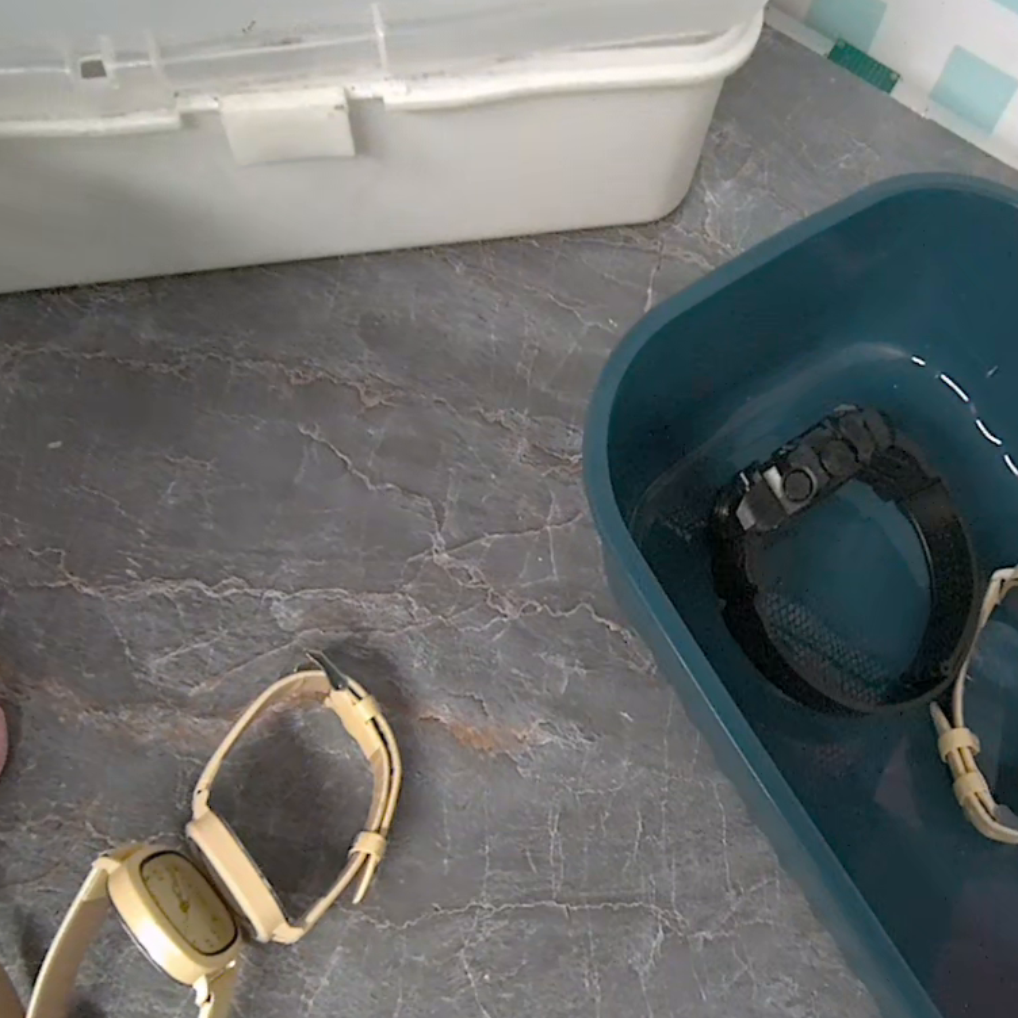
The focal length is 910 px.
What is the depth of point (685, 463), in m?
0.289
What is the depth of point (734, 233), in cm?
32.3
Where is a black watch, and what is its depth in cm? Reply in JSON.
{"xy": [852, 451], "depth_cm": 25.2}
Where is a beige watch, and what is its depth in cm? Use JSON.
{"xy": [192, 896], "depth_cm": 22.6}
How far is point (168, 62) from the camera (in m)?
0.218
